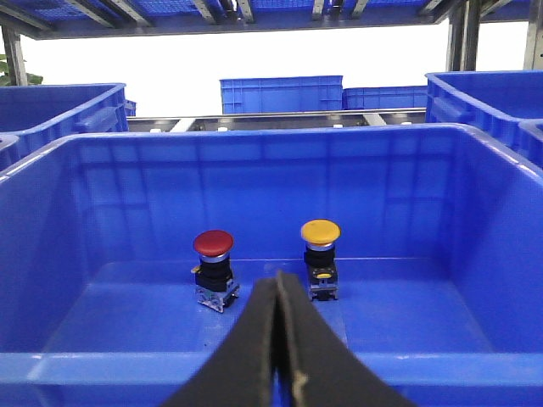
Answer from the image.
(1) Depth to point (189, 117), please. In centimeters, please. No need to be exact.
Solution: 106 cm
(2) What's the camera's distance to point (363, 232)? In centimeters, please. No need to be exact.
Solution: 46 cm
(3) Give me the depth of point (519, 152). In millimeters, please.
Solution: 422 mm
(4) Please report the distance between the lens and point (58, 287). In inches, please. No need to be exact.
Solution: 16 in
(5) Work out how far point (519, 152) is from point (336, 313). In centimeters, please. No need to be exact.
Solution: 25 cm
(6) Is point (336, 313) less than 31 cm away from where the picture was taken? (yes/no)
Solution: no
